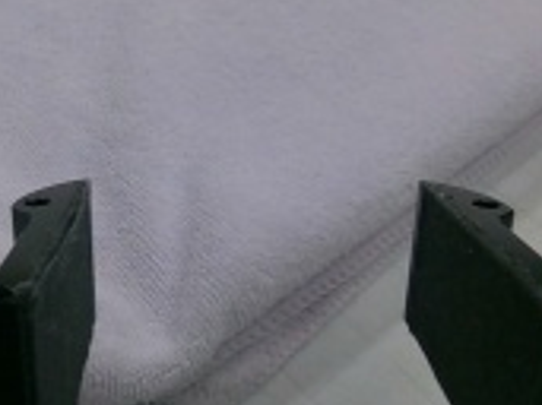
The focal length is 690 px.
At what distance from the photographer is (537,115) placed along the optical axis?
204 mm

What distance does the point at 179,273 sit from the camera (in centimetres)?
13.7

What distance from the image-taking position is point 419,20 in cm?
20.3

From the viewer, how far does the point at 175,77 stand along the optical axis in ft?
0.569

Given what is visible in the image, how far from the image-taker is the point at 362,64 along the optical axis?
0.188 meters

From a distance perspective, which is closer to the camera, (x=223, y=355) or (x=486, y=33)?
(x=223, y=355)

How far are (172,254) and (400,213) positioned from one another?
5.8 centimetres

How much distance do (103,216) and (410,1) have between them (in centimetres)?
11.9

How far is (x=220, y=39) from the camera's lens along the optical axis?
18.5cm

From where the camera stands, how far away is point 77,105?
163 millimetres

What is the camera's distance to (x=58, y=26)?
0.178m

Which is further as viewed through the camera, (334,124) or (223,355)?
(334,124)

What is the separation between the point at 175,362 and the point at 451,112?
9.8 centimetres

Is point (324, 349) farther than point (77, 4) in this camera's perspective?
No

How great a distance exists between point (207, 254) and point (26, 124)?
5.6cm

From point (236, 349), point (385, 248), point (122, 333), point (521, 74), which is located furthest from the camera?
point (521, 74)

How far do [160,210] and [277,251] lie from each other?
2.6 cm

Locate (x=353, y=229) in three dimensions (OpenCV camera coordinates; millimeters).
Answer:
(18, 6, 156)

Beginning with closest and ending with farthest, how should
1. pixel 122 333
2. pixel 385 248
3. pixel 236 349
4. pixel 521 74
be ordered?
1. pixel 122 333
2. pixel 236 349
3. pixel 385 248
4. pixel 521 74

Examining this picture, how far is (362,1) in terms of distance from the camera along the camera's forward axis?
205mm

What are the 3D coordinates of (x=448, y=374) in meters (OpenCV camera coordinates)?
(0.023, 0.023, 0.094)

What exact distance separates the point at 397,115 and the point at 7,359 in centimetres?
12.9

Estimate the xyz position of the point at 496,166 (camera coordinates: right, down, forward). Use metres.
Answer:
(0.060, -0.010, 0.194)
